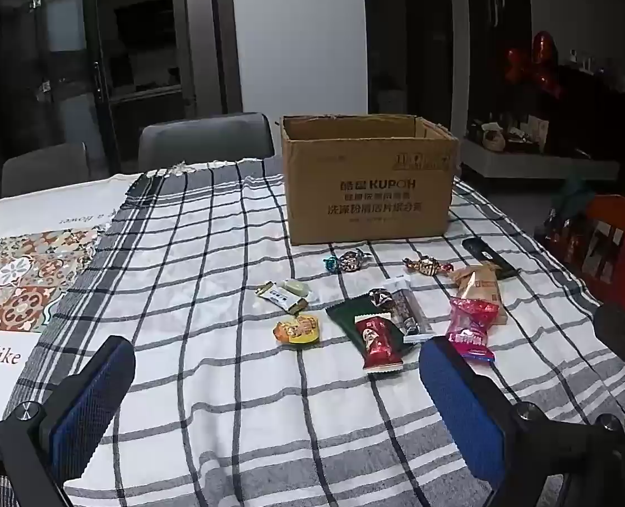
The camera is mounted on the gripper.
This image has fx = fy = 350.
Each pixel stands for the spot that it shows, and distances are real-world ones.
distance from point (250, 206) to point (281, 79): 42.4 inches
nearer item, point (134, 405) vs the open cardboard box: Point (134, 405)
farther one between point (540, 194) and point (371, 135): Point (540, 194)
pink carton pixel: Pink carton not found
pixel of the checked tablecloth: (235, 398)
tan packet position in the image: (476, 286)
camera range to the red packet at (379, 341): 11.5 inches
